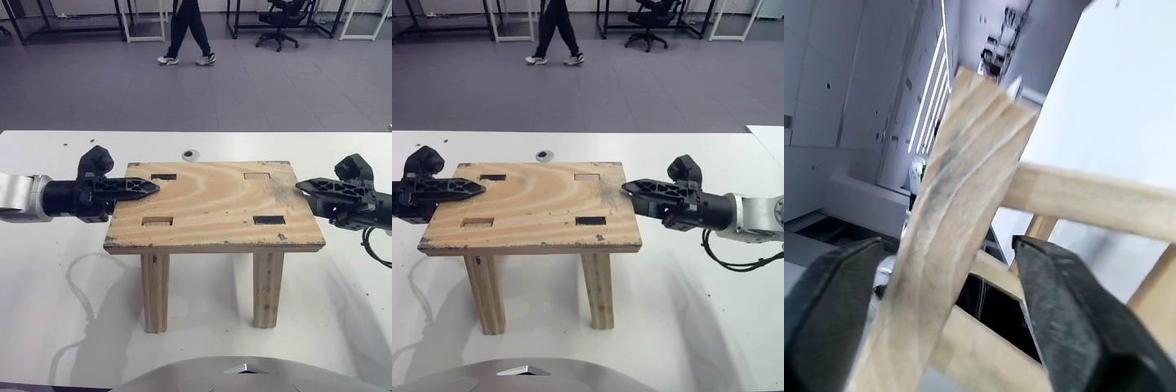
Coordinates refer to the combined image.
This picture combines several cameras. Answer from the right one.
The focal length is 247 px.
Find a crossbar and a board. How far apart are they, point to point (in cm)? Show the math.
Crossbar: at (1105, 205), depth ~ 10.5 cm
Board: at (942, 237), depth ~ 9.6 cm
Gap in the image plane ~ 6.9 cm
Depth gap = 10.5 - 9.6 = 0.9 cm
Distance = sqrt(gap in the image plane**2 + depth gap**2) = sqrt(6.9**2 + 0.9**2) = 7.0 cm
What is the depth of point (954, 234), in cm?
9.6
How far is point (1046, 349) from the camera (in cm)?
7.1
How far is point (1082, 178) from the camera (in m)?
0.104
